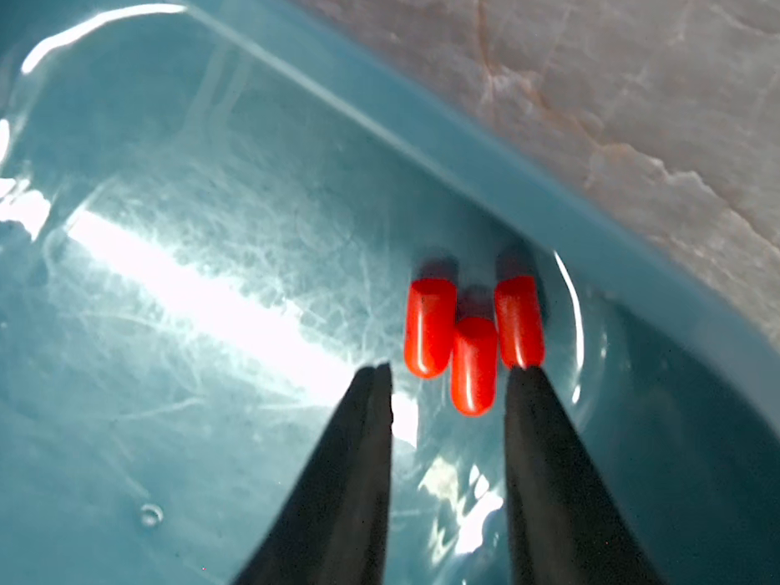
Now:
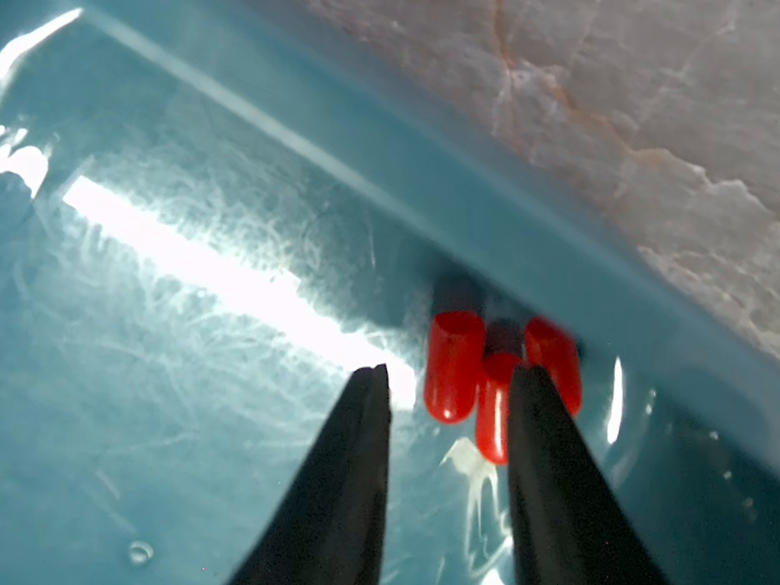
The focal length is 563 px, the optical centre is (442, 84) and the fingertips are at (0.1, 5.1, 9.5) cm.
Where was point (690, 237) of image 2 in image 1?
[652, 224]
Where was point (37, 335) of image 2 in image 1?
[63, 308]
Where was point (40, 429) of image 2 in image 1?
[63, 397]
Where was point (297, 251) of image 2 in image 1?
[291, 227]
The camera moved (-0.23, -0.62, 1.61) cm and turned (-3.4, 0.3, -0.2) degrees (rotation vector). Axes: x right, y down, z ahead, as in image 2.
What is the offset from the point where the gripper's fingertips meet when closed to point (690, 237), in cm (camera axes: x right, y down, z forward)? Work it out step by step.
In image 1: (652, 224)
Lens distortion: small
With the camera's turn undone = (652, 224) rotated by (3.4, -0.3, 0.2) degrees = (646, 189)
Shift in y = 189 − 237 = -48 px
Pixels from centre = 189 − 84 = 105 px
Depth = (focal length × move down − pixels from centre × move ahead) ÷ shift = (563 × (-0.62) − 105 × 1.61) ÷ (-48) = (-349.06 − 169.05) ÷ (-48) = -518.11 ÷ (-48) = 10.8 cm
Right of the camera = (x − centre x) × depth ÷ focal length = (690 − 442) × 10.8 ÷ 563 = 4.8 cm
Down from the camera = (y − centre y) × depth ÷ focal length = (237 − 84) × 10.8 ÷ 563 = 2.9 cm
From the fingertips = (right, down, depth) − fingertips = (4.8, 2.9, 10.8) − (0.1, 5.1, 9.5) = (4.7, -2.2, 1.3) cm
Between the fingers? no
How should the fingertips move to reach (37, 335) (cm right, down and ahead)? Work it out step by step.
In image 1: (63, 308)
Lens distortion: small
With the camera's turn undone = (63, 308) rotated by (3.4, -0.3, 0.2) degrees = (66, 270)
Shift in y = 270 − 335 = -65 px
Pixels from centre = 270 − 84 = 186 px
Depth = (focal length × move down − pixels from centre × move ahead) ÷ shift = (563 × (-0.62) − 186 × 1.61) ÷ (-65) = (-349.06 − 299.46) ÷ (-65) = -648.52 ÷ (-65) = 10.0 cm
Right of the camera ≈ -7.2 cm
Down from the camera ≈ 4.2 cm
From the fingertips = (right, down, depth) − fingertips = (-7.2, 4.2, 10.0) − (0.1, 5.1, 9.5) = (-7.3, -0.9, 0.5) cm
Between the fingers? no
